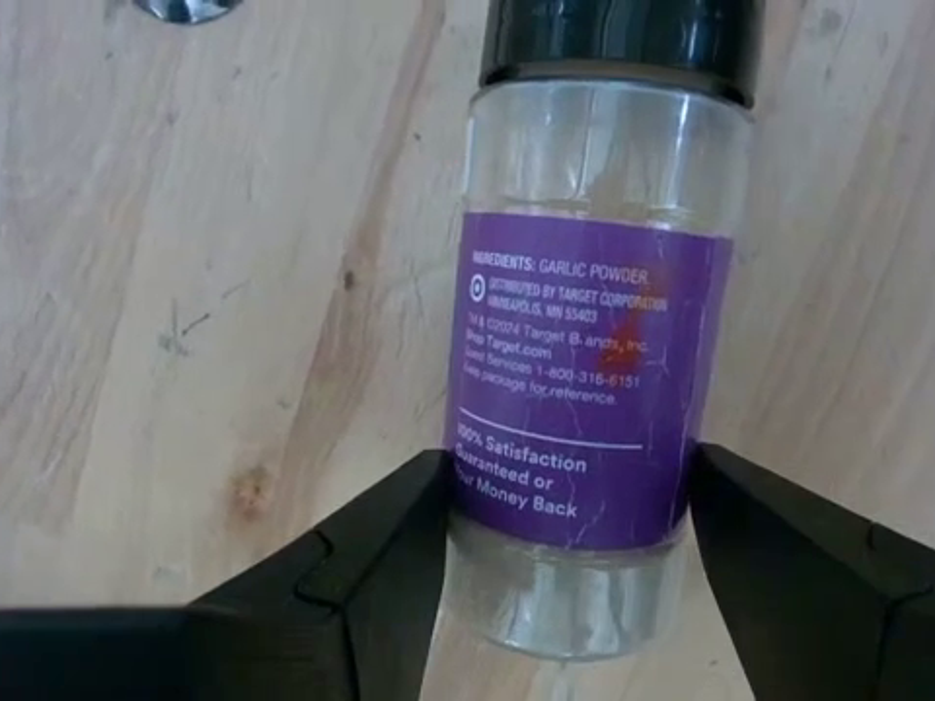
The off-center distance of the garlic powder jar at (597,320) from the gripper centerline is 4 mm right.
